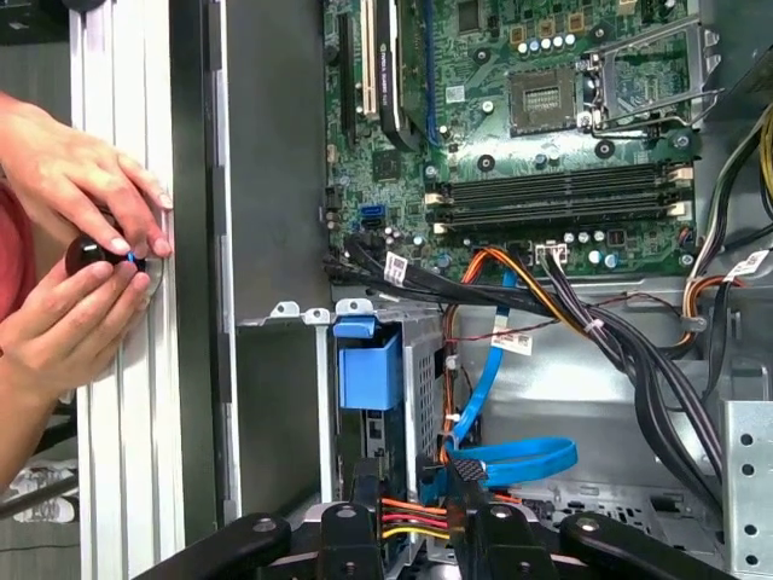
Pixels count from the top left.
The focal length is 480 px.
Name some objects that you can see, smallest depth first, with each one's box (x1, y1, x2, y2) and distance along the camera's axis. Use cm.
blue flat cable: [447, 271, 577, 488]; 17.9 cm
black cable bundle: [326, 237, 722, 522]; 25.1 cm
green motherboard: [325, 0, 699, 278]; 33.8 cm
white shoe: [10, 460, 79, 523]; 159.0 cm

